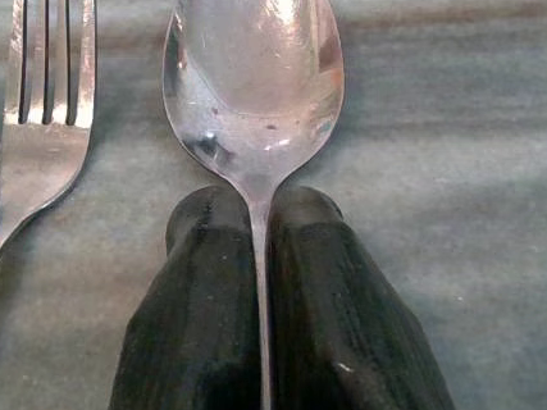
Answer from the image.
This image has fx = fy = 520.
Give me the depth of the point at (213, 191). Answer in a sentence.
It's 0.106m away.

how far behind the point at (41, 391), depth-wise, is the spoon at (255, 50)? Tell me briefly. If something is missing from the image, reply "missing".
Something like 0.033m.

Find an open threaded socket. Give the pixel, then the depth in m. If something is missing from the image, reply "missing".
missing

